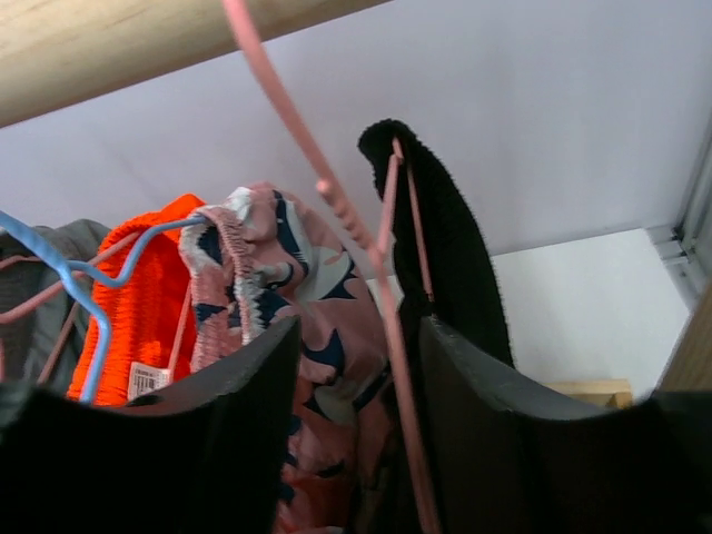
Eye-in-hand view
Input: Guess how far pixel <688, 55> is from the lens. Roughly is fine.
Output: 46 cm
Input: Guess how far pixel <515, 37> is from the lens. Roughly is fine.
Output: 45 cm
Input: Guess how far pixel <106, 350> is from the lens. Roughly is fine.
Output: 27 cm
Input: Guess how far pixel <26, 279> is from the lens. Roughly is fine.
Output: 35 cm
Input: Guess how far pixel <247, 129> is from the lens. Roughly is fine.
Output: 54 cm
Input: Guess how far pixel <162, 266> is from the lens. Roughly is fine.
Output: 33 cm
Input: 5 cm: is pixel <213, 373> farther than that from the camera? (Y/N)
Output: Y
